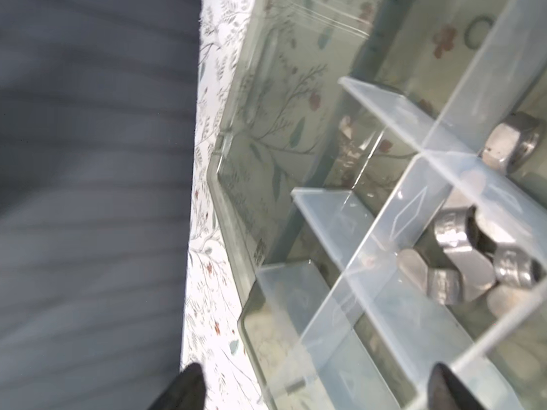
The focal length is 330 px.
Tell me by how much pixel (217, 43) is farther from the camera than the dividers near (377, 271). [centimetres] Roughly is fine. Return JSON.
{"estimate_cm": 27}
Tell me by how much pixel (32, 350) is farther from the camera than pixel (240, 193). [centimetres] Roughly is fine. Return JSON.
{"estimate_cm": 16}
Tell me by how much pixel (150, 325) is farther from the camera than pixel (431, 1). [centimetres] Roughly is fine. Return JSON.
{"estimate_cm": 48}
